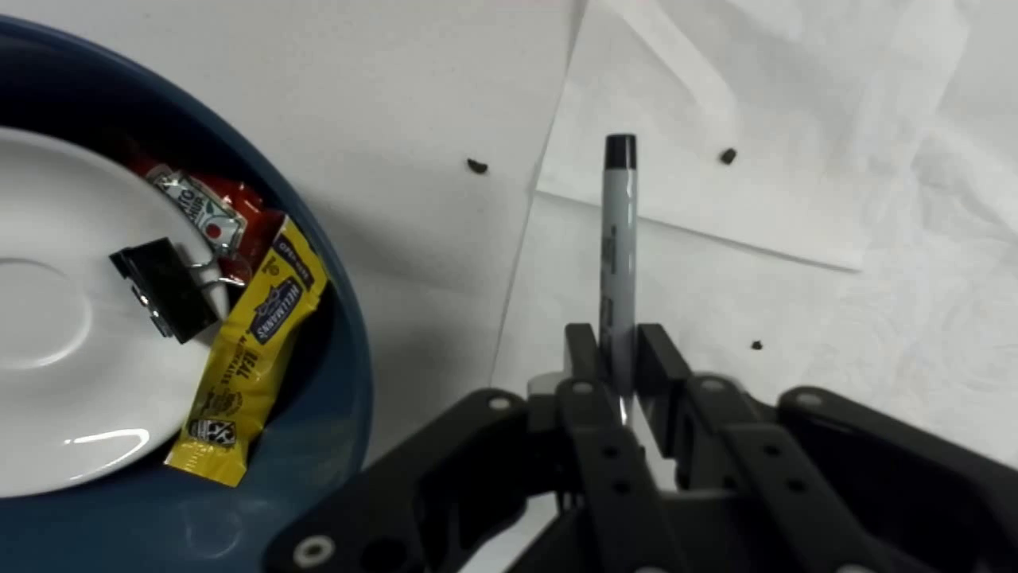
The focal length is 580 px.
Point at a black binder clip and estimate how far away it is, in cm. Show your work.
Pixel: (165, 290)
Edges: (155, 240), (212, 324)
Size in the image = √((212 − 155)² + (324 − 240)²) = 102 px
Physical size ≈ 3.3 cm
Depth = focal length × physical size ÷ size in the image = 580 × 3.3 ÷ 102 = 18.8 cm
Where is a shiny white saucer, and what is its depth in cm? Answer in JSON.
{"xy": [79, 398], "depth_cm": 21.1}
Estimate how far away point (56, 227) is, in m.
0.19
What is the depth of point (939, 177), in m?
0.21
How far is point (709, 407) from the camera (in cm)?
12.1
